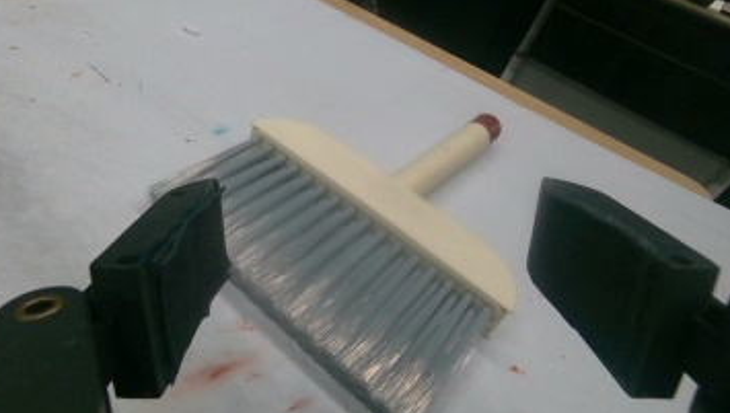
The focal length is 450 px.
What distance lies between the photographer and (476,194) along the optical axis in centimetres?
29.9

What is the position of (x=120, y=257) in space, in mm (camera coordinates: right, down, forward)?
(-37, 8, 65)

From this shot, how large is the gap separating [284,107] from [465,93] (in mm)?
191

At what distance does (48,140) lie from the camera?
212 millimetres

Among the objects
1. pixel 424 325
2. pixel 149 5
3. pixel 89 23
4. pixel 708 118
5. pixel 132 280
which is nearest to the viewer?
pixel 132 280

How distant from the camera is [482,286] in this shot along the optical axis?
0.205 metres

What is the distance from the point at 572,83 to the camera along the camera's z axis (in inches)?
61.56

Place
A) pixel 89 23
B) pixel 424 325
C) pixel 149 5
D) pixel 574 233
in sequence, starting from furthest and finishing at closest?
pixel 149 5 > pixel 89 23 > pixel 424 325 > pixel 574 233

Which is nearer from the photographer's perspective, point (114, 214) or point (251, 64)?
point (114, 214)

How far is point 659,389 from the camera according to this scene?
0.075 metres

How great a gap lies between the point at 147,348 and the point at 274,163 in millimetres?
169

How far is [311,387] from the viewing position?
167 millimetres

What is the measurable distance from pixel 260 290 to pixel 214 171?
0.069 m

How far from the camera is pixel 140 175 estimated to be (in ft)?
0.704

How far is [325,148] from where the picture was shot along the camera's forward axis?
0.242 metres

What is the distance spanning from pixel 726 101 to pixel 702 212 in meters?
1.309

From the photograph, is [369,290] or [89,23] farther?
[89,23]

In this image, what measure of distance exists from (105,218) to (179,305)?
0.469 ft

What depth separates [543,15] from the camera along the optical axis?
4.824 ft

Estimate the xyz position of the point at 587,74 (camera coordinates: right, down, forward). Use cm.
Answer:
(75.1, -44.7, 153.3)

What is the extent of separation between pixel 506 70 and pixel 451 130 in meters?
1.379

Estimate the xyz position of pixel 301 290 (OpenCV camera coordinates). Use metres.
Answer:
(-0.026, 0.035, 0.185)

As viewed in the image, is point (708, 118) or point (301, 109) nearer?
point (301, 109)
